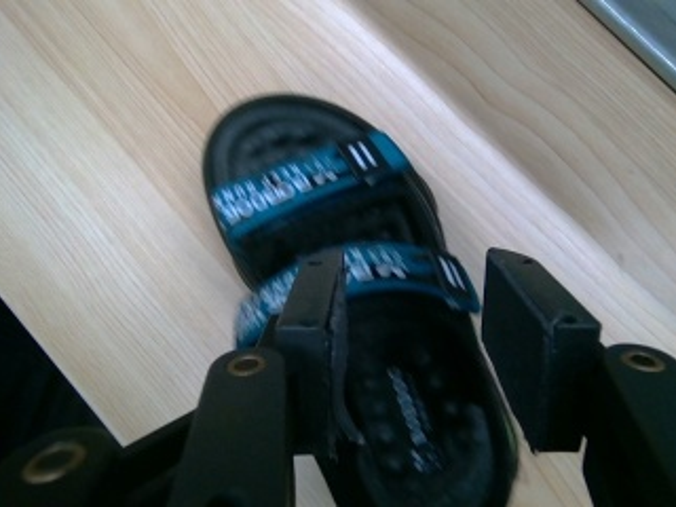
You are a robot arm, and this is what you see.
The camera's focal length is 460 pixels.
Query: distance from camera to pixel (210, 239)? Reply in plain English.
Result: From the viewpoint of this photo, pixel (210, 239) is 0.216 m away.
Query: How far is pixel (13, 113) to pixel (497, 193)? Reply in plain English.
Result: The distance of pixel (13, 113) from pixel (497, 193) is about 0.231 m.
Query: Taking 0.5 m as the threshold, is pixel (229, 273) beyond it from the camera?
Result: no
